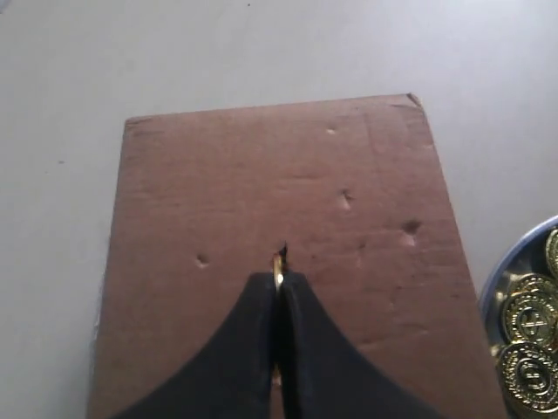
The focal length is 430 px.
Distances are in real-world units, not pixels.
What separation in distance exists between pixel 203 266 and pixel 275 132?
0.209 feet

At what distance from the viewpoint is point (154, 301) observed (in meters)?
0.151

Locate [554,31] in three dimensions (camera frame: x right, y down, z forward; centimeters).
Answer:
(20.6, -11.7, 32.1)

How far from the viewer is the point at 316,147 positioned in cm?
17.6

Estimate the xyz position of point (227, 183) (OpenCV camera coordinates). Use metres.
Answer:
(-0.020, -0.003, 0.172)

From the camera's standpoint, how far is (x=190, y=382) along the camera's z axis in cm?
6.7

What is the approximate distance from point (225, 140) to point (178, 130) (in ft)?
0.073

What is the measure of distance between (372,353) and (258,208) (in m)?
0.065

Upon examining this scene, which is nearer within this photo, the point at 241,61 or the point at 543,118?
the point at 543,118

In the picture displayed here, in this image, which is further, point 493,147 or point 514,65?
point 514,65

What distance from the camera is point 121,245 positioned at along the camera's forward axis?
16.3 centimetres

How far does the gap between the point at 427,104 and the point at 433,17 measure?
8.6cm

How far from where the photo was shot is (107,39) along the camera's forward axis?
365 mm

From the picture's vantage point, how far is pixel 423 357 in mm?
135

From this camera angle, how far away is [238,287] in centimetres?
15.1

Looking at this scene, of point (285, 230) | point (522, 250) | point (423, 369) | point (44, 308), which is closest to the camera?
point (423, 369)

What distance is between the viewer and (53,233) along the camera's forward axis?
0.285 meters

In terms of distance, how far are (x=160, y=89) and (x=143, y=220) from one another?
0.193 m

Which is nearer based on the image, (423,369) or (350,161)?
(423,369)

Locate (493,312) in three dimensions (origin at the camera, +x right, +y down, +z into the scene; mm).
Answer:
(115, 65, 231)

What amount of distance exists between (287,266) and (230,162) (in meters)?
0.051

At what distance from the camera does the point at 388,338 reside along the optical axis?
13.9 centimetres

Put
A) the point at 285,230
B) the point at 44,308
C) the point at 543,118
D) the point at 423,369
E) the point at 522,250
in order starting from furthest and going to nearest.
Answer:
the point at 543,118
the point at 44,308
the point at 522,250
the point at 285,230
the point at 423,369
